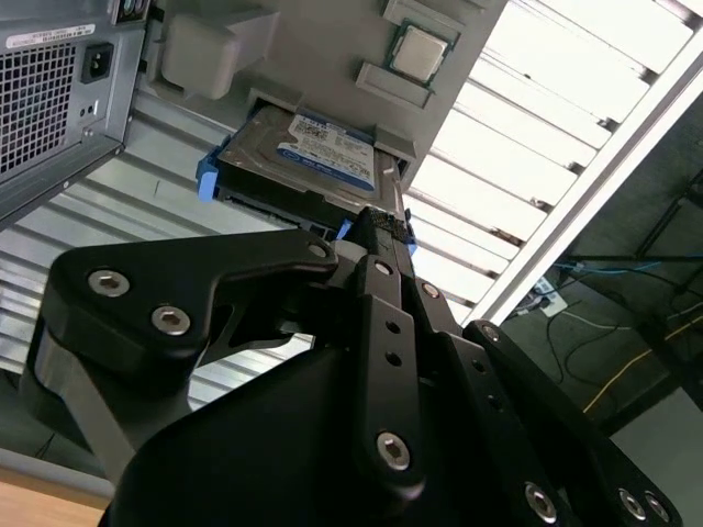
### Let me know the depth of the spot at <590, 82>. Write numbers in words.
thirteen inches

### Compare the depth of the spot at <669, 349> and the spot at <99, 233>; which is closer to the camera?
the spot at <99, 233>

### For the spot at <525, 323> and the spot at <154, 30>, which is farther from the camera?
the spot at <525, 323>

### How far does the camera sit from the spot at <605, 122>? Write numbers in words.
thirteen inches

### What depth would a depth sensor at the camera report for the spot at <160, 216>? Write numbers in words.
sixteen inches

### Measure the spot at <669, 349> to the spot at <154, 30>, straight line. Write numbers in words.
sixty-three inches

### If you measured straight from the spot at <605, 122> to the spot at <99, 233> with a ruler, what would you get? Write numbers in words.
eighteen inches

